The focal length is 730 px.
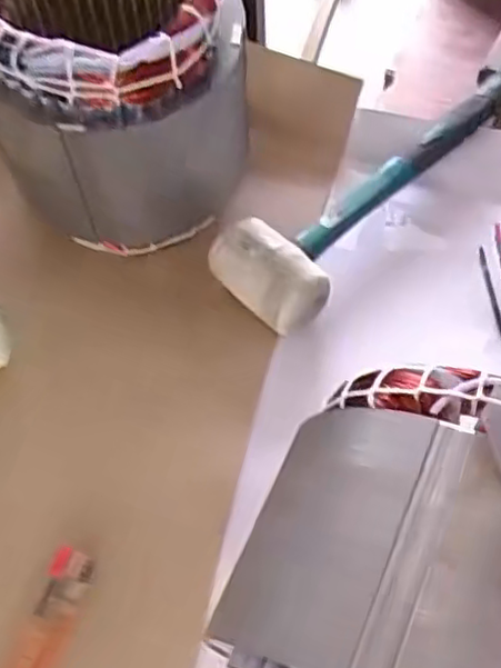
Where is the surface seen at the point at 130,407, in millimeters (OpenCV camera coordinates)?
(-74, 46, 458)

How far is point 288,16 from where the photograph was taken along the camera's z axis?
193.5 cm

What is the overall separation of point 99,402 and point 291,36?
173.3 centimetres

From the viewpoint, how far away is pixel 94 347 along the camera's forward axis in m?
0.466

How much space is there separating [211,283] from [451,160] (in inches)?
7.71

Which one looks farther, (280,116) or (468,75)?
(468,75)

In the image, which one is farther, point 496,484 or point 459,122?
point 459,122

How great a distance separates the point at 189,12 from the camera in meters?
0.377

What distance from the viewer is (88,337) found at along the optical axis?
0.467 meters

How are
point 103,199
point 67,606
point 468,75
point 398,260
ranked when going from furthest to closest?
point 468,75 → point 398,260 → point 103,199 → point 67,606

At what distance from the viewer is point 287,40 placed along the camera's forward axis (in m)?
1.974

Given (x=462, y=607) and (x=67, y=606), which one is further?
(x=67, y=606)

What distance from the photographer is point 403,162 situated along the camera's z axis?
48.9 cm

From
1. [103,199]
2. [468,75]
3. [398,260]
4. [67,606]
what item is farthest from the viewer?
[468,75]

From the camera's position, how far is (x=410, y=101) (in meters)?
1.543

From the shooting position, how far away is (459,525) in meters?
0.243

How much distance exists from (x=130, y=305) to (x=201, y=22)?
0.176 metres

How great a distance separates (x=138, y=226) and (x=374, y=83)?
118.4cm

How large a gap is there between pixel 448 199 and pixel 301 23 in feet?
5.218

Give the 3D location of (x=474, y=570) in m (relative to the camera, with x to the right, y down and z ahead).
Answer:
(0.076, 0.080, 0.238)

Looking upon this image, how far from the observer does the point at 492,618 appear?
234 millimetres

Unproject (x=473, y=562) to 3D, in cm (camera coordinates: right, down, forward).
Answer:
(7.6, 7.8, 23.9)

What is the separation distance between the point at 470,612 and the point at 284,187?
35.2 cm
